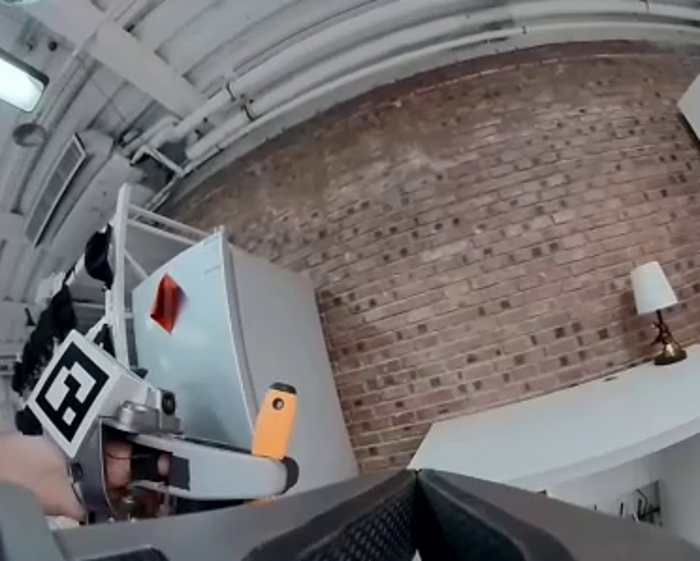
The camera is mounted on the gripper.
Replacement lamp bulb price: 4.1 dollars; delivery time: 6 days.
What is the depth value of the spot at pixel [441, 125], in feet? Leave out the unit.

4.5

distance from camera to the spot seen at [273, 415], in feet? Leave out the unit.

0.7

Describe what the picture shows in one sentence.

A room with a brick wall and exposed white pipes contains a refrigerator, a lamp on a white surface, and a gripping device with a black-and-white square marker near an orange object.

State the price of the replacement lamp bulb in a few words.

4.1 dollars

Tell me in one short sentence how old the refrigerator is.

I can't tell the refrigerator's age from the photo.

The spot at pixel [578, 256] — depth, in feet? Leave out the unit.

3.2

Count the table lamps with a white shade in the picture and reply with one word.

One

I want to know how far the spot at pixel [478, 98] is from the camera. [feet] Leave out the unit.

4.4

